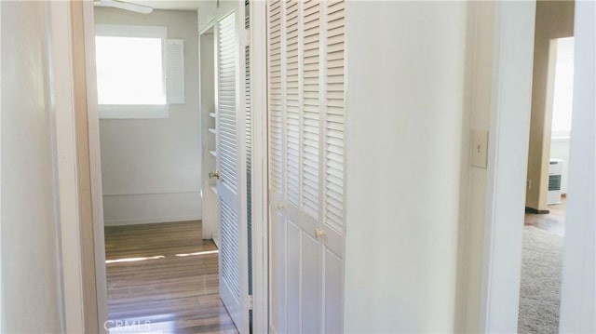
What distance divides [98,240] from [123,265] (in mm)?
2353

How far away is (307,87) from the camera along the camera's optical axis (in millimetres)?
2256

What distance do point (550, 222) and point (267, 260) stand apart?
14.0 ft

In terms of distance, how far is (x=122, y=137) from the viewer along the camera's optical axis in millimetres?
6074

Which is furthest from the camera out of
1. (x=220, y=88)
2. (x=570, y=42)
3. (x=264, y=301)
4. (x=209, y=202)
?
(x=570, y=42)

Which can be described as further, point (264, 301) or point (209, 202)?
point (209, 202)

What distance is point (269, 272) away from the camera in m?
2.90

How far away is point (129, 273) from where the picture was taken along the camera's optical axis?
4488 mm

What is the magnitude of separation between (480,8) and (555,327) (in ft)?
7.71

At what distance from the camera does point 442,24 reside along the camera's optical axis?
181cm

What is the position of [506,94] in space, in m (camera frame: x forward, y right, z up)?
(1.65, 0.63, 0.22)

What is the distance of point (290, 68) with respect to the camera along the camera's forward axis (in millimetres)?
2445

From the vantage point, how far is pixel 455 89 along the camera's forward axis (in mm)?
1840

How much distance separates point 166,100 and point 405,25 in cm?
479

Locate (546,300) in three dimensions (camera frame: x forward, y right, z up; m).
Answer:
(3.71, 1.68, -0.90)

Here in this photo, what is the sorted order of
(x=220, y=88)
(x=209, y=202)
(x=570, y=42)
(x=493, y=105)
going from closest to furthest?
(x=493, y=105), (x=220, y=88), (x=209, y=202), (x=570, y=42)

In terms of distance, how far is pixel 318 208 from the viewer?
86.9 inches

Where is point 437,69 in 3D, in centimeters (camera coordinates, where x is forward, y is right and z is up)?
(183, 46, 33)

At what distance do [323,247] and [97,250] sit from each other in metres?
1.07

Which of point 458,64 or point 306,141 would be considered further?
point 306,141

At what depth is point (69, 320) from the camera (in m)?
2.25

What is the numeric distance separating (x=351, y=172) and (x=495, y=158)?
452 mm

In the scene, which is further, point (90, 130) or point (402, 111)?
point (90, 130)
